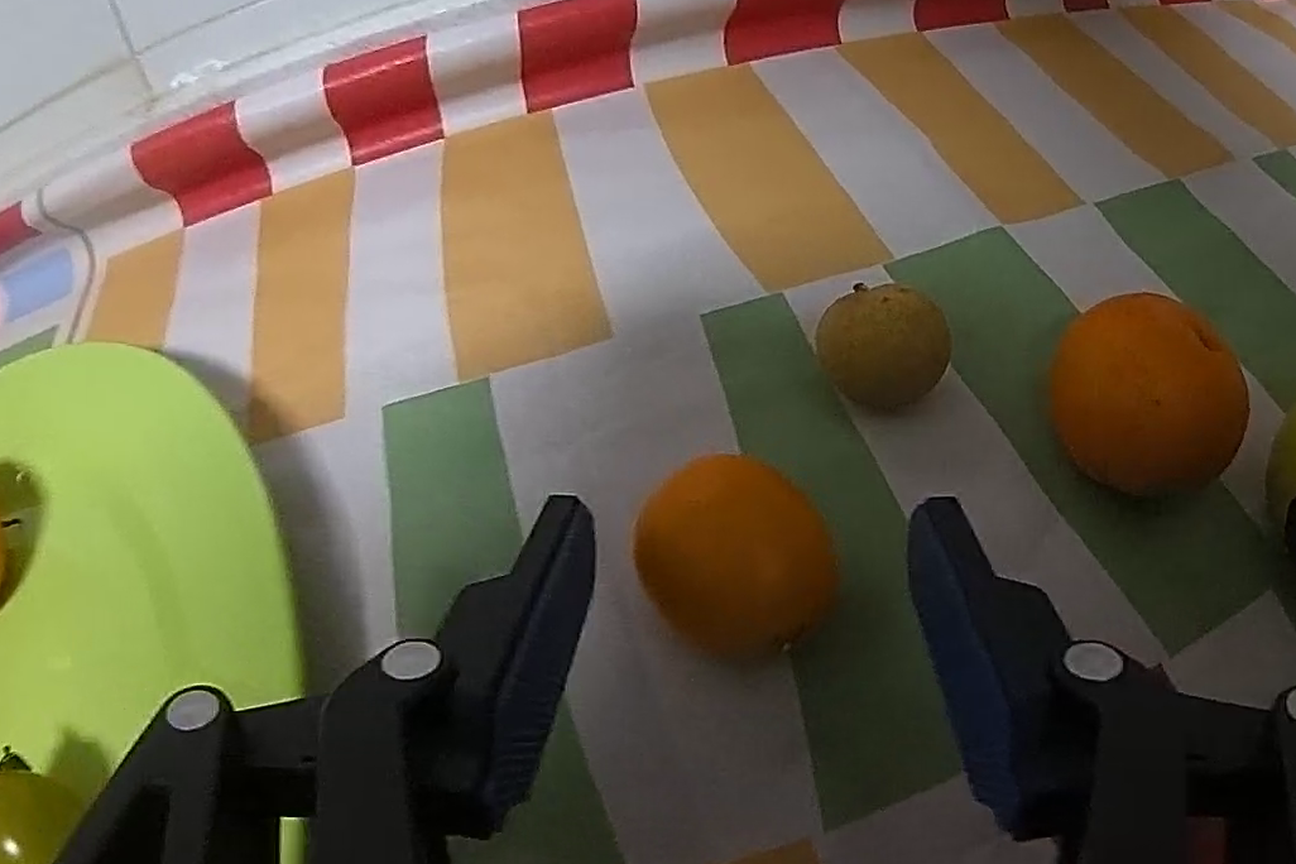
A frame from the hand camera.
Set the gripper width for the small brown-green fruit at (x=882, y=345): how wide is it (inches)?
Around 1.1 in
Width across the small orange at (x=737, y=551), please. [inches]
Around 1.2 in
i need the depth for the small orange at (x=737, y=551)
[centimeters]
Around 11.6 cm
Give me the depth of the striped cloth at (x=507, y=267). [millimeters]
Around 198 mm
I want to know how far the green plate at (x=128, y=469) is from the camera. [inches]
Around 5.5 in
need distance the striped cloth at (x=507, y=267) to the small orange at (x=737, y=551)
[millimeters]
Around 114 mm
